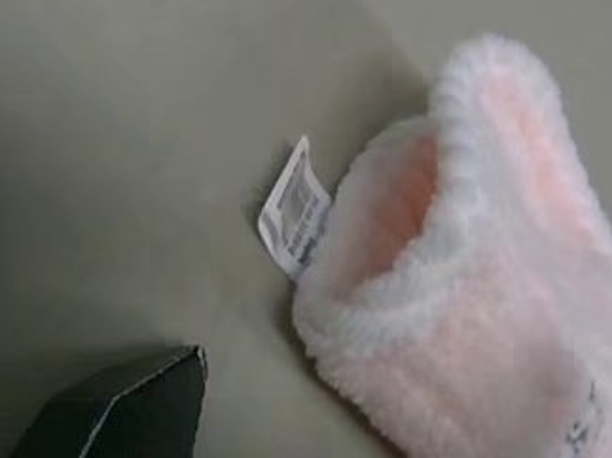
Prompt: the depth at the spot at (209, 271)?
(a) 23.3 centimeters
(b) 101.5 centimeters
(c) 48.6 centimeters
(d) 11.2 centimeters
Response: (d)

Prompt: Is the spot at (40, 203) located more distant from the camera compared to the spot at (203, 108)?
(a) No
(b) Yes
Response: (a)

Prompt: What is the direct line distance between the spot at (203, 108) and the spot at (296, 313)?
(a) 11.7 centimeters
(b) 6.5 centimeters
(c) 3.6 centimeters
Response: (c)

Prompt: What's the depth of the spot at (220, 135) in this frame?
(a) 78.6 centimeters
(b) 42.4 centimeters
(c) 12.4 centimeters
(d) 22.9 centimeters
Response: (c)

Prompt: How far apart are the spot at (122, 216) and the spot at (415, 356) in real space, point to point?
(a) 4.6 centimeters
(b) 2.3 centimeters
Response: (a)

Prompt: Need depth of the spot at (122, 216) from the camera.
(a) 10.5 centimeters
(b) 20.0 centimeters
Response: (a)

